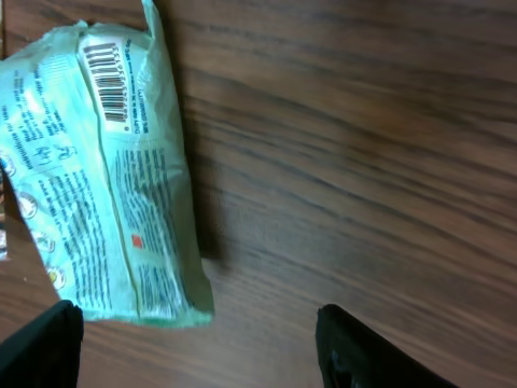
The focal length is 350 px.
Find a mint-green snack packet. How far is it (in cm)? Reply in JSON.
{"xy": [74, 100], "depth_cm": 11.5}
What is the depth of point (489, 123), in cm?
9.9
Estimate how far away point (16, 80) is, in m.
0.115
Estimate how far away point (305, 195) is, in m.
0.128
